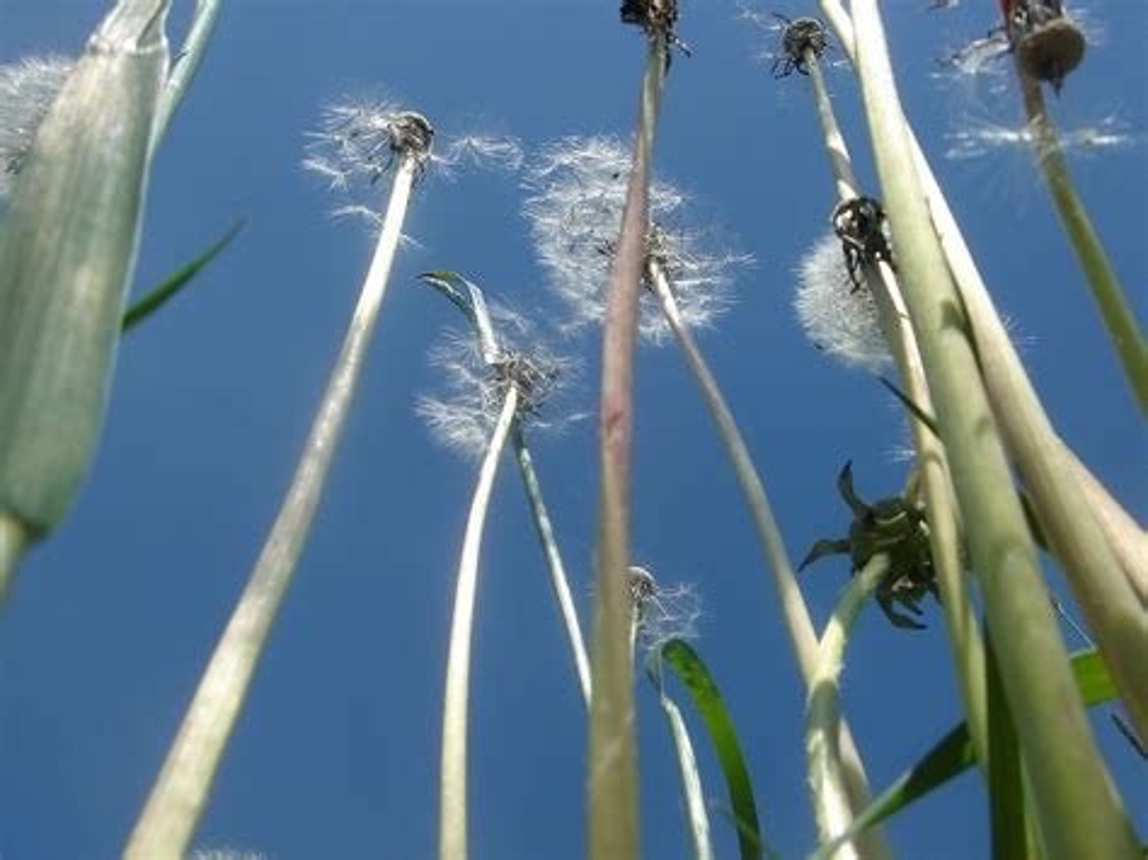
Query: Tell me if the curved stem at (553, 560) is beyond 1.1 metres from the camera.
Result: no
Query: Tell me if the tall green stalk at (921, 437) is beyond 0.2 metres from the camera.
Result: yes
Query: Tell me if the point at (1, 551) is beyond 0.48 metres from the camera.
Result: no
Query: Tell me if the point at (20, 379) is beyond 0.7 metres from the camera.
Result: no
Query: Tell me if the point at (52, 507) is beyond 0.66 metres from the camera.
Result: no
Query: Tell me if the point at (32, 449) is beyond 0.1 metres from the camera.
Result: yes
